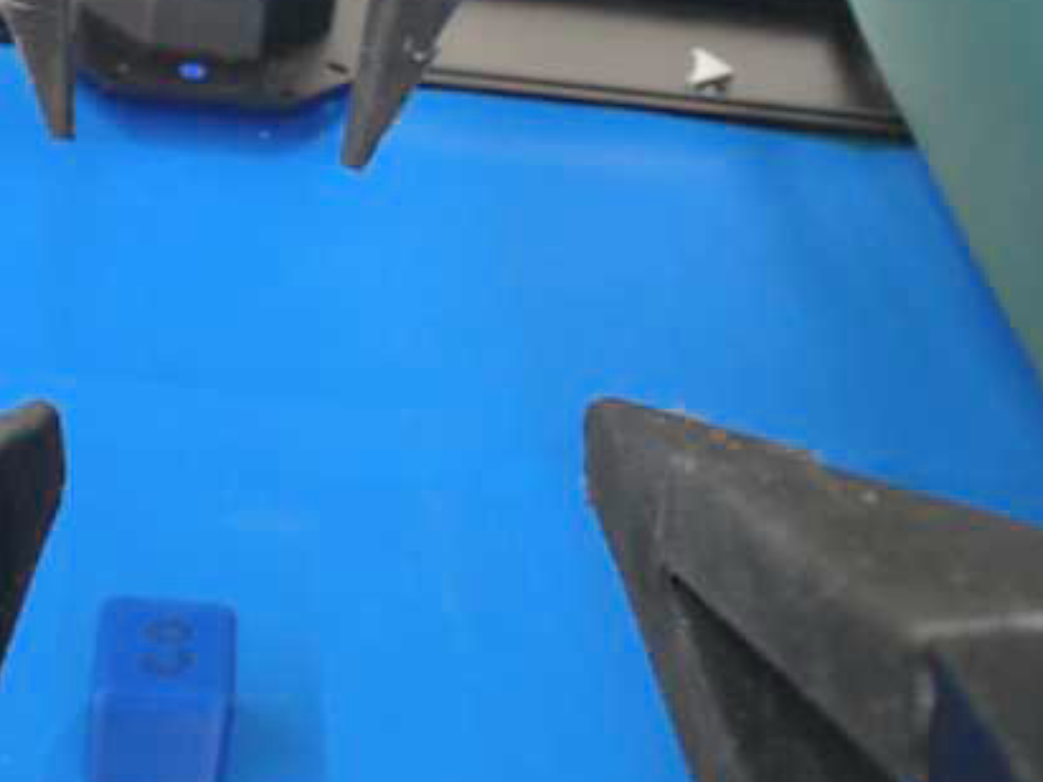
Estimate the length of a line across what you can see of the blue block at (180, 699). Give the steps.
Physical size: about 3.5 cm
Opposite edges: (95, 694), (232, 703)
Size in pixels = sqrt((232 - 95)^2 + (703 - 694)^2) = 137 px
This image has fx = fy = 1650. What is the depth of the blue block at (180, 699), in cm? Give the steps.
Depth = focal length * physical size / size in pixels = 1650 * 3.5 / 137 = 42.2 cm
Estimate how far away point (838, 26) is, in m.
0.893
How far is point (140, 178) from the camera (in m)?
0.678
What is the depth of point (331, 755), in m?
0.468
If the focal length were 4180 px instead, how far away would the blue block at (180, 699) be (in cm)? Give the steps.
Depth = focal length * physical size / size in pixels = 4180 * 3.5 / 137 = 106.8 cm
